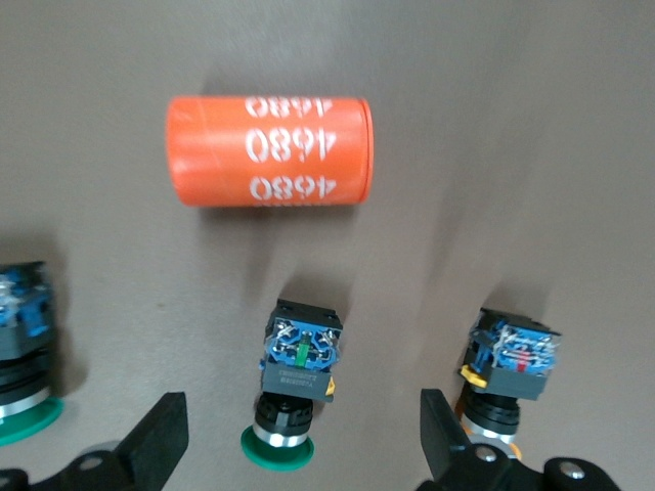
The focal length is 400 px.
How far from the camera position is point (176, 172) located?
0.513 feet

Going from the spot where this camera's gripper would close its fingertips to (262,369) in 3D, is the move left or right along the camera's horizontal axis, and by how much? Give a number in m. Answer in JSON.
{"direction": "left", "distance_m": 0.024}

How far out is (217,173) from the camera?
0.519 feet

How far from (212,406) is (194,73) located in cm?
17.4

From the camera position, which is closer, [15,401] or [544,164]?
[15,401]

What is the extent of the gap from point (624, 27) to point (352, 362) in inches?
9.10

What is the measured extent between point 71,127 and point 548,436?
12.62 inches

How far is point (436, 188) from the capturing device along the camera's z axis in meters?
0.212

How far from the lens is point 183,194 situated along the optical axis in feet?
0.536

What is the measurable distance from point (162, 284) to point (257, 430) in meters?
0.089

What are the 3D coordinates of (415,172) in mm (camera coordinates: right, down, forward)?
(44, -41, 209)

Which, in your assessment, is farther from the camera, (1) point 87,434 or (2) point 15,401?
(1) point 87,434

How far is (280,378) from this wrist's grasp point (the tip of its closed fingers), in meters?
0.030

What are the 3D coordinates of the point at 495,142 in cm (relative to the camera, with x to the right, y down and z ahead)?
(8.8, -5.7, 21.1)

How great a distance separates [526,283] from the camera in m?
0.229

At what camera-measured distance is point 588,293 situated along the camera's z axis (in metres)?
0.234

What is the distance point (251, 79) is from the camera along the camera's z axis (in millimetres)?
191

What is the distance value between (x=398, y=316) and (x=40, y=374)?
0.596 feet

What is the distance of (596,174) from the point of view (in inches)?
8.70

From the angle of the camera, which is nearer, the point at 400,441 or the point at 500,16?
the point at 500,16

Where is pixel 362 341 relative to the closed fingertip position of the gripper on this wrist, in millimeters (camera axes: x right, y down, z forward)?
(28, -11, 59)

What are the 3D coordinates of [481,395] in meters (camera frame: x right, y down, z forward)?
(0.084, 0.081, 0.221)

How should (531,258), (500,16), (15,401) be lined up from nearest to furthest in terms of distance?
(15,401) < (500,16) < (531,258)

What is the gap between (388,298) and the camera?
22.0 cm

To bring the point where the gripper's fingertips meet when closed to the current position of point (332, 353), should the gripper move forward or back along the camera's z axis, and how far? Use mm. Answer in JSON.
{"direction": "forward", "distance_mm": 29}

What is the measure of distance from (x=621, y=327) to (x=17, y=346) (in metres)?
0.324

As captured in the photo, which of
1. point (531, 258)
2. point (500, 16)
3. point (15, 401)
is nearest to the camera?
point (15, 401)
